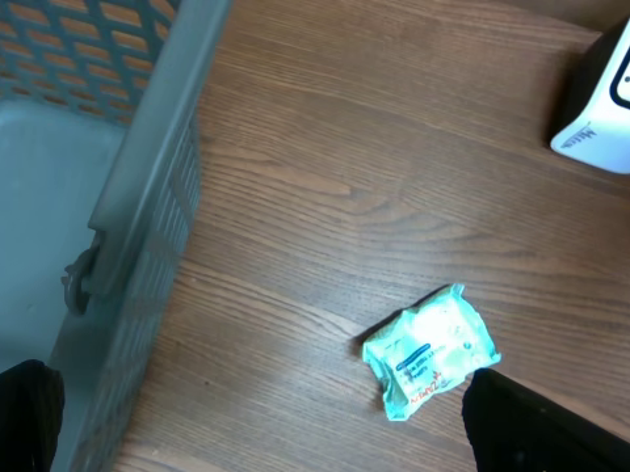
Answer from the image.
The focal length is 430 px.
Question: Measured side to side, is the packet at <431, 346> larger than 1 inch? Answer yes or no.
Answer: Yes.

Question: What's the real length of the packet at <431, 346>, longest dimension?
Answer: 4 inches.

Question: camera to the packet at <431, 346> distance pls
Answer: 14 inches.

